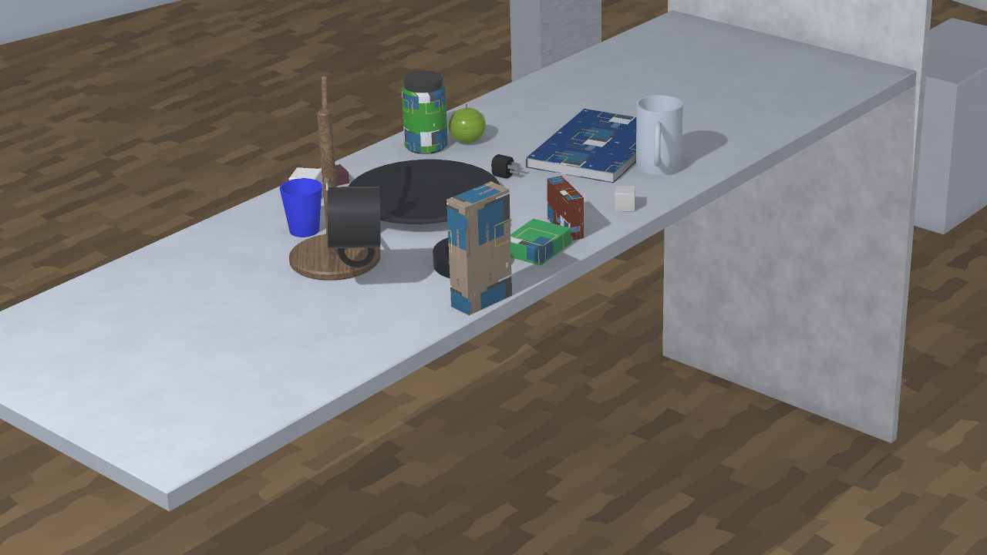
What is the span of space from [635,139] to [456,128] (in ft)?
1.011

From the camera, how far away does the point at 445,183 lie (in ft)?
10.314

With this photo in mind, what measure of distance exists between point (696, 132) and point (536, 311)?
47.95 inches

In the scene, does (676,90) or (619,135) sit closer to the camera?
(619,135)

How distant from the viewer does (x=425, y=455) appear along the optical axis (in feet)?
12.860

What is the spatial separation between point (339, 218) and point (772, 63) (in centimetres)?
119.6

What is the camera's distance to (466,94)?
18.653 feet

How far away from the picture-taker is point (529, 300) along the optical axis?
2819 millimetres

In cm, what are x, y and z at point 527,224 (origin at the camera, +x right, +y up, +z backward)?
(5.3, 8.2, -294.1)

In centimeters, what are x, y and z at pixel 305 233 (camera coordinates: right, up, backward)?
(-29.4, 6.8, -298.3)

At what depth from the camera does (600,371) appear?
420.5 centimetres

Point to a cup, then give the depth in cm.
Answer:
[302,206], 295.3 cm

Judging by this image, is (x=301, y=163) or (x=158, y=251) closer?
(x=158, y=251)

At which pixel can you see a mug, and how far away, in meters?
(658, 134), 3.095 meters

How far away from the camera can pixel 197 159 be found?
531.0 centimetres

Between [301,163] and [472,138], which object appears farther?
[301,163]

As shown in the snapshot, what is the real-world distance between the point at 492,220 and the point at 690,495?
4.052 feet

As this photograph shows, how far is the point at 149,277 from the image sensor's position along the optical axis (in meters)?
2.878

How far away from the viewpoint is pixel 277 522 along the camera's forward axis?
3.719m
